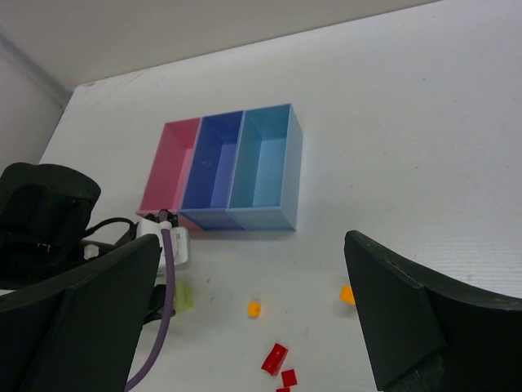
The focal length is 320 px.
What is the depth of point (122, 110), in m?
0.72
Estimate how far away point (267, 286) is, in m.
0.42
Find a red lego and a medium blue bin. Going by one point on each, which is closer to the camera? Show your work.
Red lego: at (272, 363), depth ≈ 36.8 cm
Medium blue bin: at (267, 171), depth ≈ 50.1 cm
Depths: 36.8 < 50.1
Closer to the camera: red lego
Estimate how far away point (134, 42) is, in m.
0.71
